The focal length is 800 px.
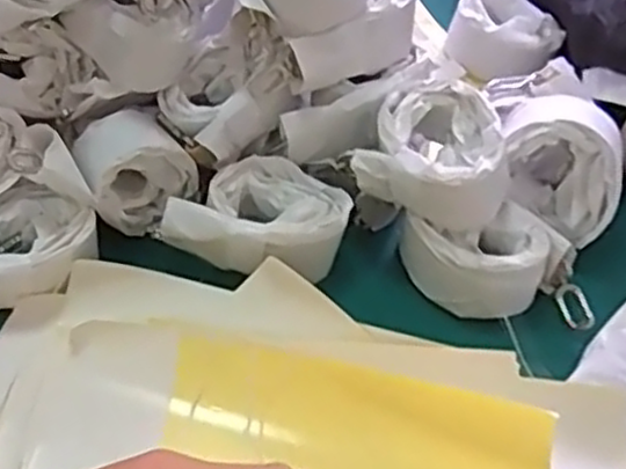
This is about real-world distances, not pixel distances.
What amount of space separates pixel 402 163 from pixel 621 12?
25.3 centimetres

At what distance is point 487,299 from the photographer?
0.541m

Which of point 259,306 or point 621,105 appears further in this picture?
point 621,105

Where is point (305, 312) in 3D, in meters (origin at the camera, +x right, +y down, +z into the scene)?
(-0.008, 0.047, 0.504)

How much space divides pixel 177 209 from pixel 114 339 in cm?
9.3

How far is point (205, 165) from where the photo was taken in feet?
1.815

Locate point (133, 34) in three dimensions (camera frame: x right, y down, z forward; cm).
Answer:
(-11.5, -12.9, 49.5)

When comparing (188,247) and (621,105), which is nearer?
(188,247)

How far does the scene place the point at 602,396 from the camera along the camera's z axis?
508 mm

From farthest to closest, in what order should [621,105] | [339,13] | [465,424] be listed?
[621,105] > [339,13] > [465,424]

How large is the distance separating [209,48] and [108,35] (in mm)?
87

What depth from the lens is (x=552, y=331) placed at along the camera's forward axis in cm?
55.6

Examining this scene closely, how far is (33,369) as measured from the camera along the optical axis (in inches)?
18.87

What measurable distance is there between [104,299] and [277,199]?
0.135 meters

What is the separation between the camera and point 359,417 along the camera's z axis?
0.487 meters

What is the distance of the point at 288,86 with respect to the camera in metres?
0.540

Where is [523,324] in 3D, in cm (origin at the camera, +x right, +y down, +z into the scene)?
(12.7, 5.5, 55.6)

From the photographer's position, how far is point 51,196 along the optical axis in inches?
20.54

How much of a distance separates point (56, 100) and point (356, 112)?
0.207m

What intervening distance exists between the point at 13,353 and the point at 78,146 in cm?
14.3

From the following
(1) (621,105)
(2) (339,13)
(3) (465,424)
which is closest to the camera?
(3) (465,424)

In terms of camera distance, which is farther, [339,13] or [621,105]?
[621,105]

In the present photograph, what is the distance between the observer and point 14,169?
0.487 m
